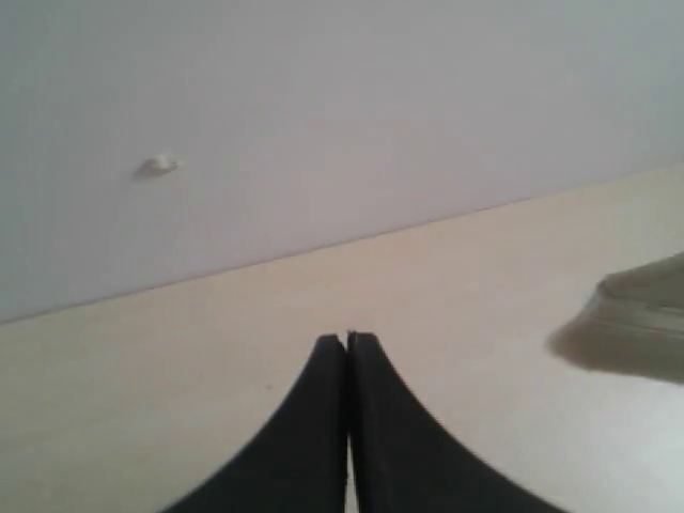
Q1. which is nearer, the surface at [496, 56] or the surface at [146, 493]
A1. The surface at [146, 493]

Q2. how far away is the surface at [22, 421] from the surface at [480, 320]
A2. 14.7 inches

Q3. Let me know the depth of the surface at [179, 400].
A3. 14.8 inches

